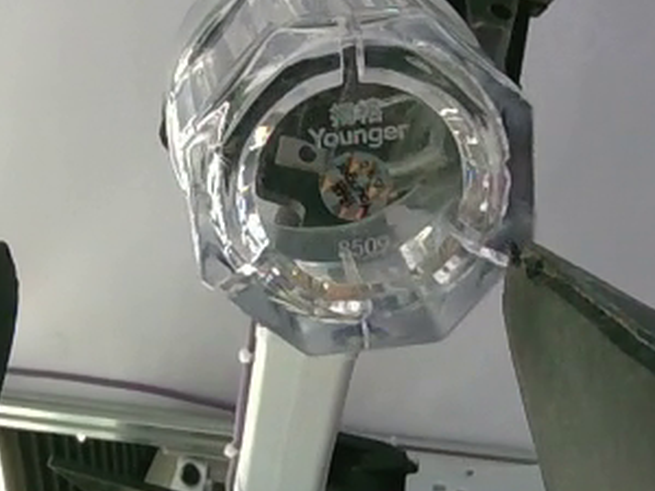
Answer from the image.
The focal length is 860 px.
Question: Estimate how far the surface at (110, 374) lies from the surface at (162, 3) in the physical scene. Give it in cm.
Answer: That's roughly 43.3 cm.

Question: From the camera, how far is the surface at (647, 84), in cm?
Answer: Approximately 73.7 cm.

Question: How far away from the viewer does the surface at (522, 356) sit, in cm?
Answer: Somewhere near 14.3 cm.

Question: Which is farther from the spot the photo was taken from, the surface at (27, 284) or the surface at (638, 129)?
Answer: That's the surface at (27, 284).

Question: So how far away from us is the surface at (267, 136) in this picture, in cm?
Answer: Around 14.7 cm.

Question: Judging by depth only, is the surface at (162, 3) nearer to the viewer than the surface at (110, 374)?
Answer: Yes.

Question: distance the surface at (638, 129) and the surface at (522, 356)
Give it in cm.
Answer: 67.0 cm

